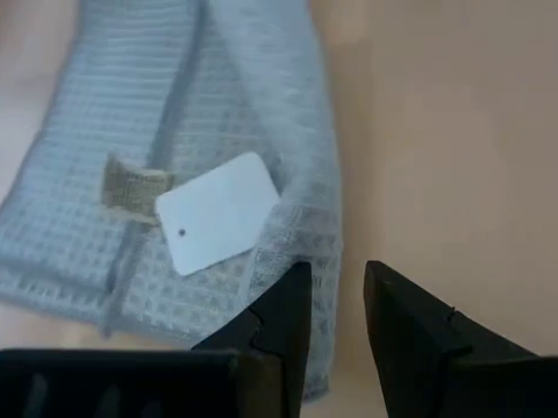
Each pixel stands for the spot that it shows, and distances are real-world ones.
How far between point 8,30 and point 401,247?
313 mm

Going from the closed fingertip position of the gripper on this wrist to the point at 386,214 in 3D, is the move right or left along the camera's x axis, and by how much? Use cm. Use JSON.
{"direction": "right", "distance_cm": 2.2}

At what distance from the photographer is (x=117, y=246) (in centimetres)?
17.2

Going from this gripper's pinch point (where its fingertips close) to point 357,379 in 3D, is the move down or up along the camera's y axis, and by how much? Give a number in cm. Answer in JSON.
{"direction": "down", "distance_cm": 3.7}

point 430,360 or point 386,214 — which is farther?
point 386,214

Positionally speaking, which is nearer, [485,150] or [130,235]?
[485,150]

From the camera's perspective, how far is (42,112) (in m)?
0.232

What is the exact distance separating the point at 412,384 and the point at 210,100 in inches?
5.98

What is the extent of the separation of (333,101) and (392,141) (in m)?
0.033

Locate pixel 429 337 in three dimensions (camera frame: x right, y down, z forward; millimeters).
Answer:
(25, 22, 61)

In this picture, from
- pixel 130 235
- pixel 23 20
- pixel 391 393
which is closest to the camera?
pixel 391 393

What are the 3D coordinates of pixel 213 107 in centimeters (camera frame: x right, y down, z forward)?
(-3.0, -4.8, 17.9)

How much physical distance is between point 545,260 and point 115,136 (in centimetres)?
19.3

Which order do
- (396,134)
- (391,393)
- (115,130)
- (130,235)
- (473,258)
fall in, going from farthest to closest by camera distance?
(115,130) > (130,235) > (396,134) > (473,258) > (391,393)

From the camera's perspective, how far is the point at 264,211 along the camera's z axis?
14.9 centimetres

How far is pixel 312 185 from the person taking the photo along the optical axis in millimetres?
135

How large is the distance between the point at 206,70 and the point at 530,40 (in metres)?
0.143

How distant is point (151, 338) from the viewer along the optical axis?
15.4 centimetres

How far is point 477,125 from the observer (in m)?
0.136

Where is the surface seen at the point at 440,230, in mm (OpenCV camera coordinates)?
(57, 8, 129)

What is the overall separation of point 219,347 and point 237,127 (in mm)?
126

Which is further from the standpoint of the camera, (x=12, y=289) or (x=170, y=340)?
(x=12, y=289)

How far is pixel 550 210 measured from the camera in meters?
0.118

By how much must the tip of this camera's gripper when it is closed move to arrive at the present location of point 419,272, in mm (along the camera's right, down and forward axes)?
(31, 2, 19)

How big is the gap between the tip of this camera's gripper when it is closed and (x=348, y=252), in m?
0.031

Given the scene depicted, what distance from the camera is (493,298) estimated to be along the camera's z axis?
0.116 meters

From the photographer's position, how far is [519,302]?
11.3 centimetres
